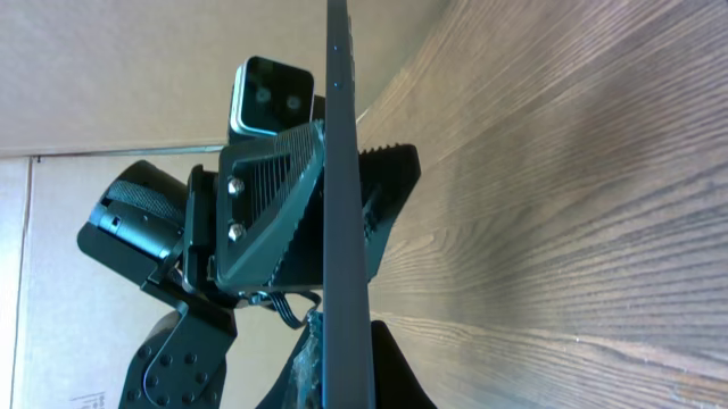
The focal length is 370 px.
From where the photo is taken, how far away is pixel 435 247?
51.3 cm

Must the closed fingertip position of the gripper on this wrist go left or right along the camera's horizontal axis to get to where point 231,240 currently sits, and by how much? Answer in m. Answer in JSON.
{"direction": "left", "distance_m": 0.051}

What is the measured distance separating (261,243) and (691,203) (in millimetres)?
264

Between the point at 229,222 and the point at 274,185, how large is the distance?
26mm

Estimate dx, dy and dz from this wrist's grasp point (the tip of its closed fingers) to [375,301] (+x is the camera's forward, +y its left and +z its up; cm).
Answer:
(64.3, -3.0, -16.4)

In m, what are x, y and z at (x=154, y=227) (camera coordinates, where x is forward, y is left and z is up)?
(0.216, 0.122, -0.015)

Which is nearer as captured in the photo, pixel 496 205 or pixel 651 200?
pixel 651 200

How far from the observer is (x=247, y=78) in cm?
20.2

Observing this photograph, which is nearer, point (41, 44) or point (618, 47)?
point (618, 47)

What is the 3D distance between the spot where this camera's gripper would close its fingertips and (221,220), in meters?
0.087

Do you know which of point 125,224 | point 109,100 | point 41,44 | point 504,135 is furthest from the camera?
point 109,100

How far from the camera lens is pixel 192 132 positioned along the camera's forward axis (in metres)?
0.777

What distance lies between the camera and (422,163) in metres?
0.523

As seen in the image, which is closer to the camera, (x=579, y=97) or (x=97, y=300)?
(x=579, y=97)

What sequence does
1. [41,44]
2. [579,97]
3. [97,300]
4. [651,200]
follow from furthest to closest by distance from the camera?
1. [97,300]
2. [41,44]
3. [579,97]
4. [651,200]

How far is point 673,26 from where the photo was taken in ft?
0.758

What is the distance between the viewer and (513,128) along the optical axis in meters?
0.362

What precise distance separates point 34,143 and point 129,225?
29.55 inches

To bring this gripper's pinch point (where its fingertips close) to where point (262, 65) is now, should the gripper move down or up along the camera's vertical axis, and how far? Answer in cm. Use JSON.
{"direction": "up", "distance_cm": 11.2}

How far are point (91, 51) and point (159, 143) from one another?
0.393m

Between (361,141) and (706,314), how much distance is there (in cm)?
56.8

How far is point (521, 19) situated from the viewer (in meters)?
0.338

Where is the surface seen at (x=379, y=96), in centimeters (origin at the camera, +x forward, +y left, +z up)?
(63.1, -3.1, 18.2)

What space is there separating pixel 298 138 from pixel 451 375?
1.590 feet

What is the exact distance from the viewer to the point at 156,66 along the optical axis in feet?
1.669

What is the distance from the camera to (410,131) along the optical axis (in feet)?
1.786

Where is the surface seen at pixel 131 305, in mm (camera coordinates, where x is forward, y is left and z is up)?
(822, 515, -231)
